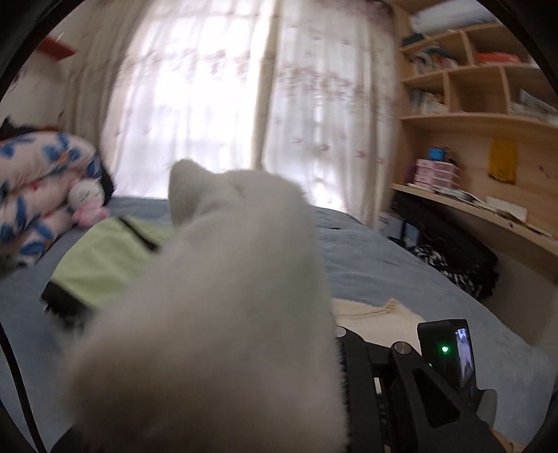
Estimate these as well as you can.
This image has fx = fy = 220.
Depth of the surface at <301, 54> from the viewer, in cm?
The surface at <301, 54> appears at a camera distance of 98.2 centimetres.
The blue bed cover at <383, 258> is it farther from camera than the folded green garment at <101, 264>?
Yep.
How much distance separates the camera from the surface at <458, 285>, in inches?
The surface at <458, 285> has a depth from the camera of 27.0 inches.
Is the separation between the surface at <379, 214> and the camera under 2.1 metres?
Yep.
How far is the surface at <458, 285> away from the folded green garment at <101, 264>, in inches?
The direct distance between the surface at <458, 285> and the folded green garment at <101, 264> works out to 47.3 inches.
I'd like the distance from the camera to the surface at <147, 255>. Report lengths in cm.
The range from the camera to the surface at <147, 255> is 37.7 centimetres.
